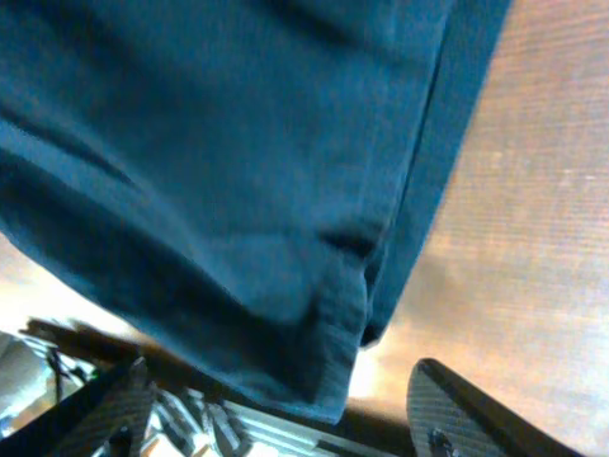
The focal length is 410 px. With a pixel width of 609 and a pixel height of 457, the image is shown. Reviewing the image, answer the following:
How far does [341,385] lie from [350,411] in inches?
2.83

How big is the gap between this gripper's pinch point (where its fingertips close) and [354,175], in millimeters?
90

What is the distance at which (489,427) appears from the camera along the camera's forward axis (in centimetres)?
6.4

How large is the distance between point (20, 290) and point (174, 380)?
9.58 inches

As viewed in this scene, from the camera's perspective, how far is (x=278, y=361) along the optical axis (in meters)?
0.24

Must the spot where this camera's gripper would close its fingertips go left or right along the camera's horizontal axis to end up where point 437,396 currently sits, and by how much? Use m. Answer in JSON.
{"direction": "right", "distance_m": 0.032}

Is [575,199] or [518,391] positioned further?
[518,391]

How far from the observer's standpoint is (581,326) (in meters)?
0.17

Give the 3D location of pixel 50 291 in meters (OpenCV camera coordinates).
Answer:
(-0.261, 0.064, 0.404)

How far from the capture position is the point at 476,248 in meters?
0.16

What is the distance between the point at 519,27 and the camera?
11.3 cm

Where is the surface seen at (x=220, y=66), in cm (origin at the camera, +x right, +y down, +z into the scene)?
(-3.1, -6.0, 15.0)

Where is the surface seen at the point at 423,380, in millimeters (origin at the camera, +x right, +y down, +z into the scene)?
(25, 32, 90)

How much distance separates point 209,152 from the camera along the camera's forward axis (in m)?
0.18

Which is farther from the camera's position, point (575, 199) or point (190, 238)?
point (190, 238)

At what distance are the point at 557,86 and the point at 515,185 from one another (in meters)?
0.03

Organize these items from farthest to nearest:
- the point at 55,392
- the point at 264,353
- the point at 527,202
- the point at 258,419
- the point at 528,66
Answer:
the point at 55,392, the point at 258,419, the point at 264,353, the point at 527,202, the point at 528,66

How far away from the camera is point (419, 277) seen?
184mm

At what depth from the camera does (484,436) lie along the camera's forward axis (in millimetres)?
65

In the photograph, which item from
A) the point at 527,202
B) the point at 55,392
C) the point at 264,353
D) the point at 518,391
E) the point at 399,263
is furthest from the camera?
the point at 55,392

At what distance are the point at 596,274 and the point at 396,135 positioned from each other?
8.5 cm

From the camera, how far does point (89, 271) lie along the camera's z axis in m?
0.25

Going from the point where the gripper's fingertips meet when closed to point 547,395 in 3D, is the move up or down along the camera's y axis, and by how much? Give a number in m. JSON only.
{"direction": "down", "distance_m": 0.043}

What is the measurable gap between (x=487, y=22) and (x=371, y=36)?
0.03 m

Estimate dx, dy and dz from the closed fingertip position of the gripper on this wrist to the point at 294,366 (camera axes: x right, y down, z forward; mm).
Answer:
(0, 45, 145)

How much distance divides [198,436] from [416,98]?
360 mm

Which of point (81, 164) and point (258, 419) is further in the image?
point (258, 419)
